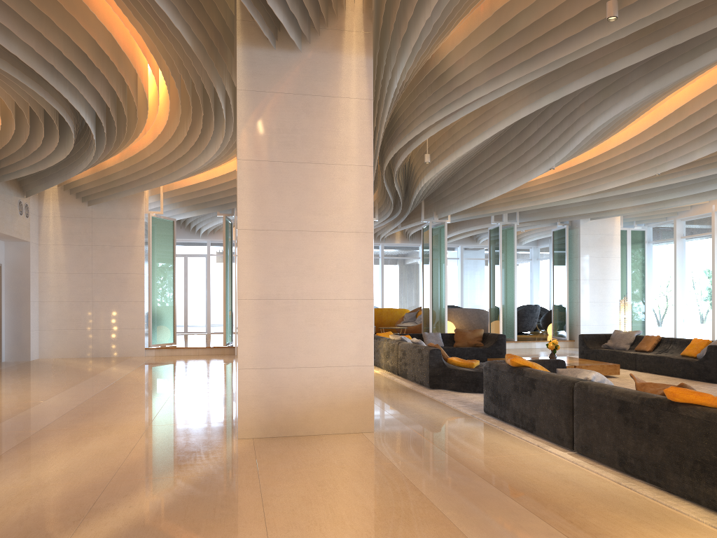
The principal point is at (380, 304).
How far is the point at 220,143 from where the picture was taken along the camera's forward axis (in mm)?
8860

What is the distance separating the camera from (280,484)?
4146 mm

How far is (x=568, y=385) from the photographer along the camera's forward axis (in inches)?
197

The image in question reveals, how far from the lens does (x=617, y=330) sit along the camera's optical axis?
12.6m

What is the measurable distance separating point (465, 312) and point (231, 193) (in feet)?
27.7

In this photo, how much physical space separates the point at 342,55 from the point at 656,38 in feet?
9.42

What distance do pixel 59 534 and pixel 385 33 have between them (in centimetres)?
523

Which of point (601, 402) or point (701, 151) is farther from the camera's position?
point (701, 151)

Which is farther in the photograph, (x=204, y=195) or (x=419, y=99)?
(x=204, y=195)

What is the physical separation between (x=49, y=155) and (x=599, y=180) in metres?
10.1

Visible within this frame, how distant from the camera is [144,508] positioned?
3.67 m

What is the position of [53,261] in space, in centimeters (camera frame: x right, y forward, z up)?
(-748, 1423, 99)

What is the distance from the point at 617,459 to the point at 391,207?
11.6 m

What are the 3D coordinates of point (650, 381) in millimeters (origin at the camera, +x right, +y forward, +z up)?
(4147, 9507, -1172)

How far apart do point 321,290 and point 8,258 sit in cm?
1085

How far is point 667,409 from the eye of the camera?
152 inches

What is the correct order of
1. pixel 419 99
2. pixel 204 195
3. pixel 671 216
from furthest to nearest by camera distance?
pixel 671 216
pixel 204 195
pixel 419 99

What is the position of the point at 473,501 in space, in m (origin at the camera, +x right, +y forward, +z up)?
(0.57, 3.76, -1.19)

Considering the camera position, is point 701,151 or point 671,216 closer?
point 701,151

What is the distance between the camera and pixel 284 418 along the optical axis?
5.65 m

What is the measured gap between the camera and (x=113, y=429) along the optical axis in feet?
19.8

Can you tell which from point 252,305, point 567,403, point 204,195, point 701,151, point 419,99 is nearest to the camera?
point 567,403

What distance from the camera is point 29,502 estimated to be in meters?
3.78
